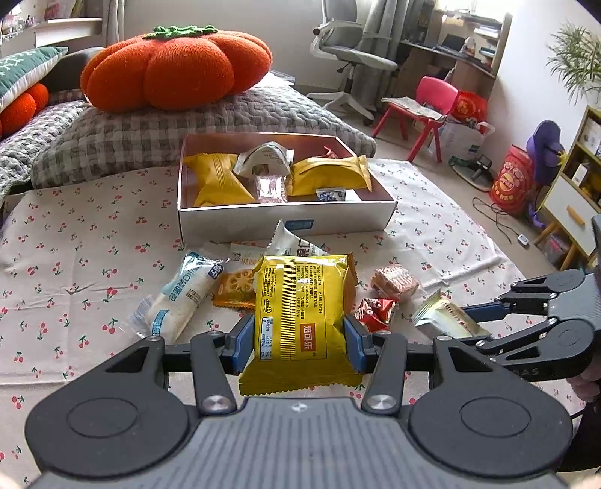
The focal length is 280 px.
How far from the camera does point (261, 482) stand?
37 mm

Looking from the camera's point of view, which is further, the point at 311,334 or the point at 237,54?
the point at 237,54

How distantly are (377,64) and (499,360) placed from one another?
1862 millimetres

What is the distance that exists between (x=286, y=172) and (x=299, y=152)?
11.4cm

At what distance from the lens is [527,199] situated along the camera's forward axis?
1.165 meters

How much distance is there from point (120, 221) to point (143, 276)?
0.324 feet

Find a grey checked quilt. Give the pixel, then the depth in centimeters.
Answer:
[113,139], 33.3 centimeters

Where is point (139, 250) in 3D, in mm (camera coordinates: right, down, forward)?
(-171, -5, 268)

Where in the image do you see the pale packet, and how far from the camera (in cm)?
[443, 316], 23.3 cm

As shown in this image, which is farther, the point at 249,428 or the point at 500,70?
the point at 500,70

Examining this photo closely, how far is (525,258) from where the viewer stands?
0.974m

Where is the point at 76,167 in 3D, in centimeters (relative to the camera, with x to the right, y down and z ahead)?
(-34.2, -13.5, 31.3)

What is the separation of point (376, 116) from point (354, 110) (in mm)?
183

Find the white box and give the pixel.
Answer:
(289, 220)

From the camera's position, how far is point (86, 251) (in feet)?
0.826

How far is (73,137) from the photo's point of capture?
12.15 inches

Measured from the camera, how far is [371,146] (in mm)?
529

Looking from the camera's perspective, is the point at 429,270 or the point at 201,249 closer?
the point at 201,249

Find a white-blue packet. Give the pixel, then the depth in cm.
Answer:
(184, 297), 21.6 cm

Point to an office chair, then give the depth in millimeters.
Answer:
[349,56], 1429 millimeters

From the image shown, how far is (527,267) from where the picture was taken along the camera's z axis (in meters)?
0.934

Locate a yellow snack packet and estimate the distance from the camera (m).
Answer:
(301, 312), 0.144 m

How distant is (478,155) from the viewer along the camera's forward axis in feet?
4.797
